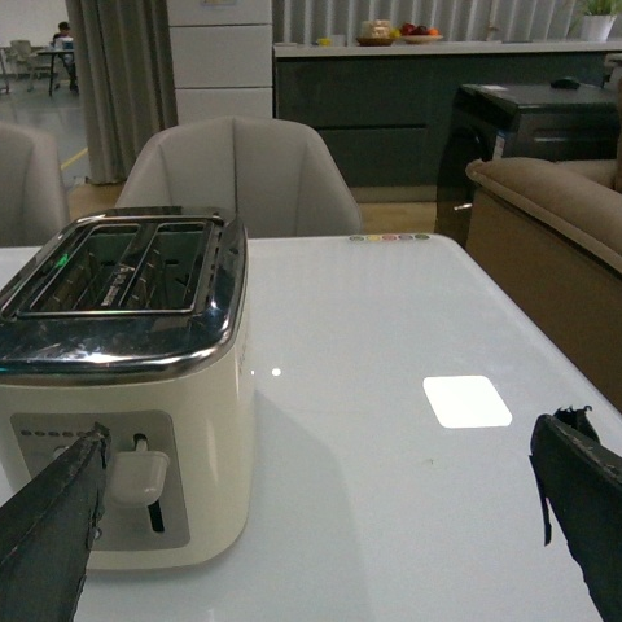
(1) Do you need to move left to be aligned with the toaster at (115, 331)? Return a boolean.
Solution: True
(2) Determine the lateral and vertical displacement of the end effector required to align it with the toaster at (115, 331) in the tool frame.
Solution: Left: 8.2 cm / down: 7.2 cm.
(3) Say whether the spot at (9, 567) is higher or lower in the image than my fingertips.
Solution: Lower.
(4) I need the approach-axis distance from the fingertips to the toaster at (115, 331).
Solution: 15.4 cm.
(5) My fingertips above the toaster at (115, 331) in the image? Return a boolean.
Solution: False.
